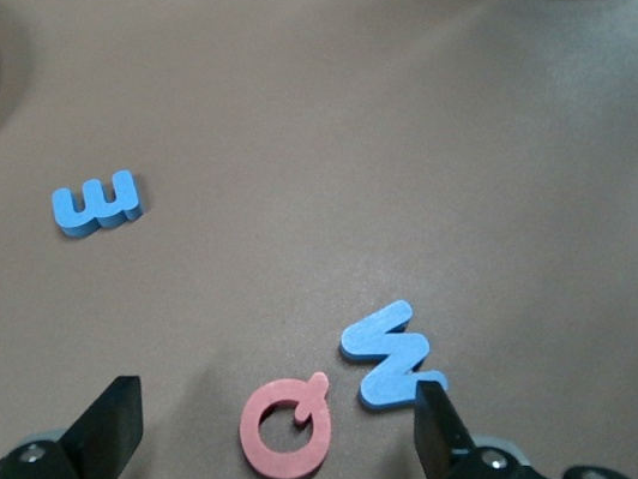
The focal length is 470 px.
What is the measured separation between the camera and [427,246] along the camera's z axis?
208 millimetres

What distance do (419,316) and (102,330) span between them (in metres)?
0.127

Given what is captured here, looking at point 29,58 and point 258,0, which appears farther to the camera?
point 258,0

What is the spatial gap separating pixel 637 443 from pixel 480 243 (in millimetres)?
92

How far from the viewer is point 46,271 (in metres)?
0.195

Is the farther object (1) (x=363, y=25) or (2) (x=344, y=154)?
(1) (x=363, y=25)

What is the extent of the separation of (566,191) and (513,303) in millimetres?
70

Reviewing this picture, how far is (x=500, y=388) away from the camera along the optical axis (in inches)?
6.98

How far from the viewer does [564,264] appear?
0.675 ft

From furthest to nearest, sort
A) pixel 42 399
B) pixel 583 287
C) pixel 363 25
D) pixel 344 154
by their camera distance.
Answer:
pixel 363 25 → pixel 344 154 → pixel 583 287 → pixel 42 399

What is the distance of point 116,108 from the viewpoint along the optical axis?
0.806 ft

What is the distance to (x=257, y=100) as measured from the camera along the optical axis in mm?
252

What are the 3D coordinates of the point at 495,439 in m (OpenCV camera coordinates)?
(0.061, 0.069, 0.163)

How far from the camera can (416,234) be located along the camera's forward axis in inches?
8.30

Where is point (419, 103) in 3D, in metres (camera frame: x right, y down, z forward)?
(0.055, -0.074, 0.254)

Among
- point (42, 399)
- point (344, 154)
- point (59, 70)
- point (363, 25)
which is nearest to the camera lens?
point (42, 399)

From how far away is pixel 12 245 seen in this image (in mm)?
201

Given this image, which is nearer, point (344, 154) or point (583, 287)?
point (583, 287)

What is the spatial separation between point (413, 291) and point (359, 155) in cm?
7.6

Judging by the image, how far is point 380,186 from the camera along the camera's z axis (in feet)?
0.736

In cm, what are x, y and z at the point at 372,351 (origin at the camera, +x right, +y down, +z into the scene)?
(2.0, 4.2, 17.5)

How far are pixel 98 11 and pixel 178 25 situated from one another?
0.180 feet

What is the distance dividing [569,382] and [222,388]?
0.431 ft
